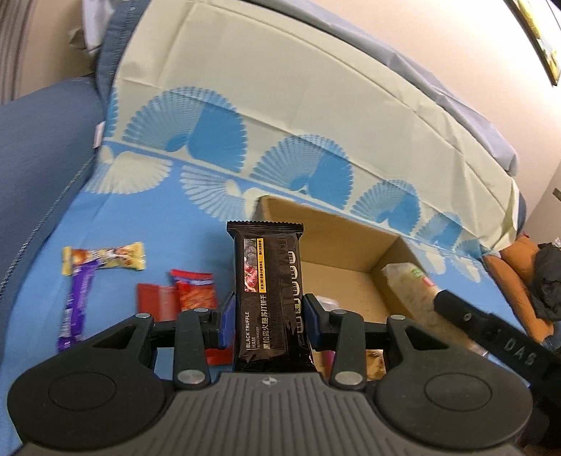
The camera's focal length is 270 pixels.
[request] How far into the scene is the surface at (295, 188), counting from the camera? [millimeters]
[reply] The surface at (295, 188) sits about 661 mm away.
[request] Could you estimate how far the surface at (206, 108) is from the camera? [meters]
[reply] Its depth is about 0.516 m.
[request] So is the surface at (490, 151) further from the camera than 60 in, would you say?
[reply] no
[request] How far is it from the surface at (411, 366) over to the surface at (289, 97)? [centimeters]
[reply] I get 59.6 cm.
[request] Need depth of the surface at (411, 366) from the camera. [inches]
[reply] Close to 2.3 in.
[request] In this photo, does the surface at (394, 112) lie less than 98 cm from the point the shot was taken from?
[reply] yes
